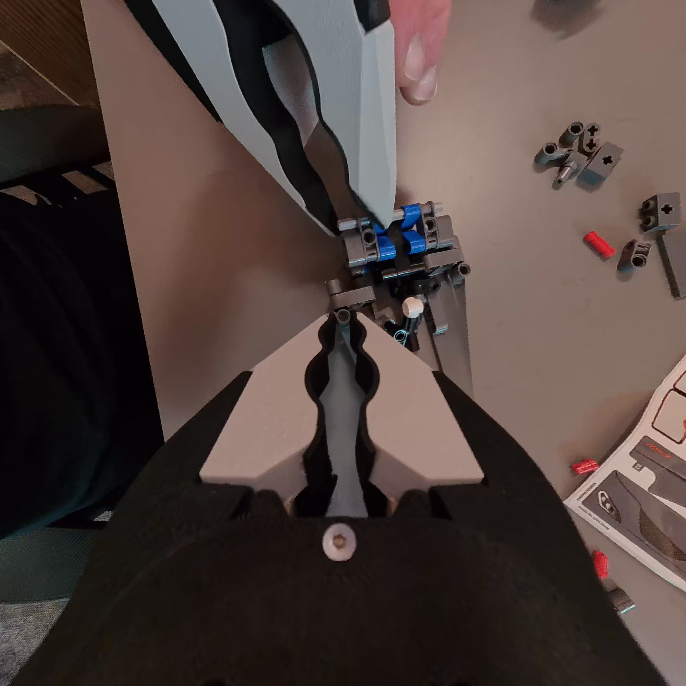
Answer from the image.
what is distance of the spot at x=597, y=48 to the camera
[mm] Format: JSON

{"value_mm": 154}

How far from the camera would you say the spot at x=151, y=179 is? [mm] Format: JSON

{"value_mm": 190}

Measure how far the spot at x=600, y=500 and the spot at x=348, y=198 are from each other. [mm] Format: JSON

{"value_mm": 209}

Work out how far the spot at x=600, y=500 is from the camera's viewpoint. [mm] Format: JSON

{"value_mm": 144}

